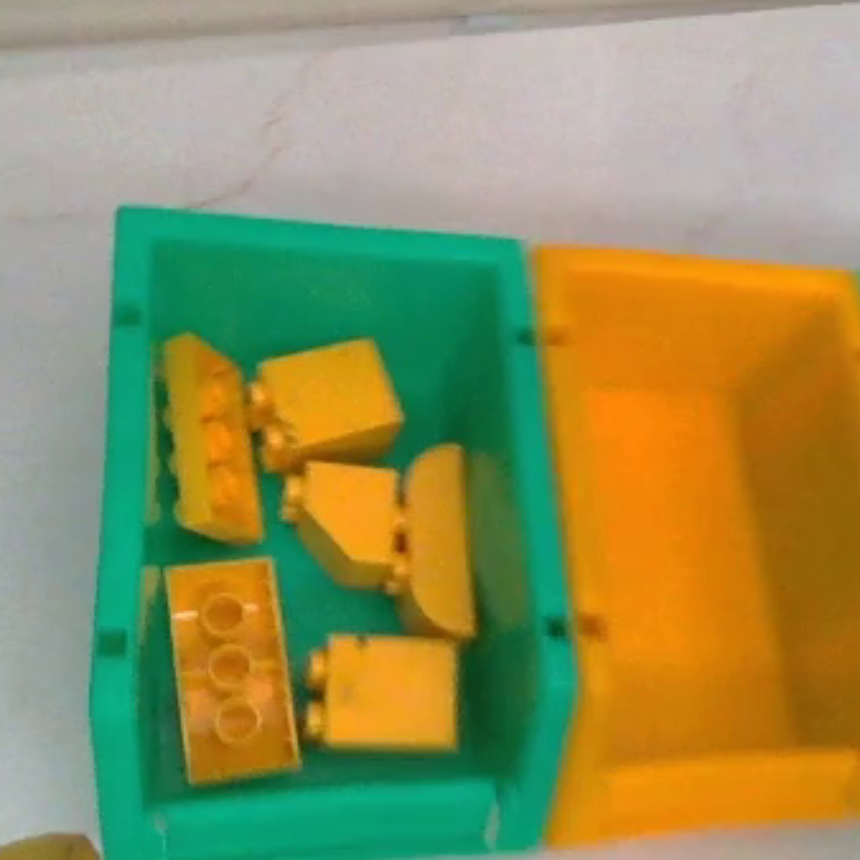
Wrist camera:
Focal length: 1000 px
Which is shorter in length in real life, the yellow studded plastic brick at (385, 690) or the green container at (260, 286)?
Answer: The yellow studded plastic brick.
Which direction, right or left, would a robot push the yellow lego at (237, 731) to get it to the yellow studded plastic brick at (385, 690)?
Answer: Right.
In terms of width, is the yellow lego at (237, 731) larger than 10 mm? Return a boolean.
Answer: True
Camera directions only: what left/right, up/down and forward/back move takes the yellow studded plastic brick at (385, 690) to the green container at (260, 286)? Measure in millimeters.
Answer: Left 38 mm, up 120 mm, forward 6 mm.
In this photo, would you say the yellow lego at (237, 731) is down or up from the green container at (260, 286)?
Answer: Down.
